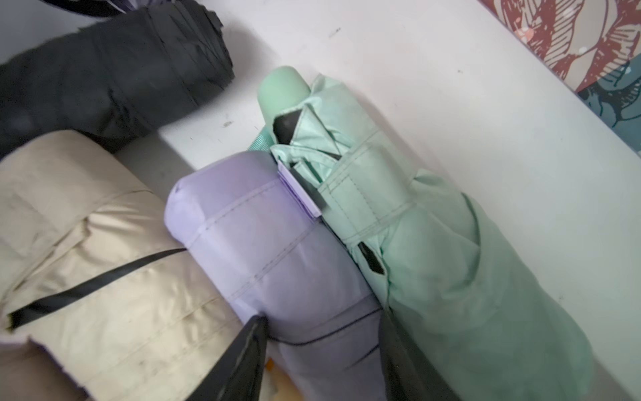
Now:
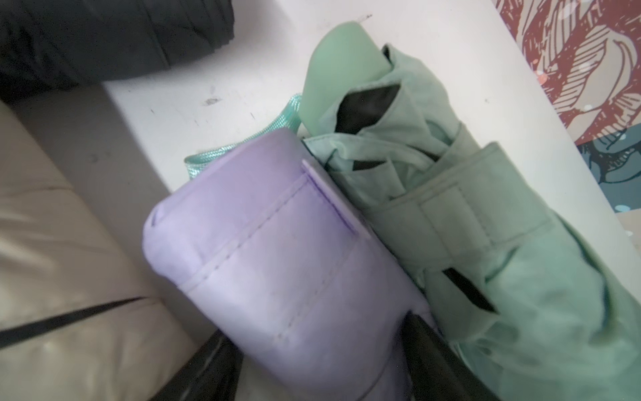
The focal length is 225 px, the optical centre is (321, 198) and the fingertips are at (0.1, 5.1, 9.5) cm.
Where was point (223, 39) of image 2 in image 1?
[227, 80]
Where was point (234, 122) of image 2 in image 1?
[243, 135]
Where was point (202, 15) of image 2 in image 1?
[211, 69]
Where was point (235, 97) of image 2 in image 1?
[243, 117]
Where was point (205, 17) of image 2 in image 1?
[213, 70]
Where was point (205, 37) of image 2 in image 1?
[215, 83]
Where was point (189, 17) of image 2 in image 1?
[204, 73]
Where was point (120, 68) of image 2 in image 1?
[170, 115]
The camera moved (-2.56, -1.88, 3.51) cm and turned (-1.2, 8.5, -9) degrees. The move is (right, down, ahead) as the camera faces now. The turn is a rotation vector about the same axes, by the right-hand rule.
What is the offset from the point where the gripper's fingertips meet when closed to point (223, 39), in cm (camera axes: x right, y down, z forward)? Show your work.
Same point in image 1: (227, 80)
Lens distortion: small, but non-square pixels can throw off triangulation
Depth by eye ≈ 9.0 cm
Right of the camera ≈ -3.9 cm
Down from the camera ≈ -5.9 cm
From the fingertips = (right, down, depth) - fingertips = (-3.9, -5.9, 9.0) - (0.1, 5.1, 9.5) = (-4.0, -11.0, -0.5) cm
Would the fingertips close on that exact spot? no
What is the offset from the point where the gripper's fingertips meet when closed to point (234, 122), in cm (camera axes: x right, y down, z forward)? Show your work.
Same point in image 1: (243, 135)
Lens distortion: small
Without the rotation = (243, 135) rotated by (1.2, -8.5, 9) degrees = (215, 111)
Parallax in x = 215 - 234 = -19 px
Pixels from centre = 215 - 321 = -106 px
Depth = (focal length × move right - pixels from centre × move ahead) / parallax = (225 × (-2.56) - (-106) × 3.51) / (-19) = (-576 - (-372.06)) / (-19) = -203.94 / (-19) = 10.7 cm
Right of the camera ≈ -4.2 cm
Down from the camera ≈ -3.4 cm
From the fingertips = (right, down, depth) - fingertips = (-4.2, -3.4, 10.7) - (0.1, 5.1, 9.5) = (-4.3, -8.5, 1.2) cm
Would the fingertips close on that exact spot? no
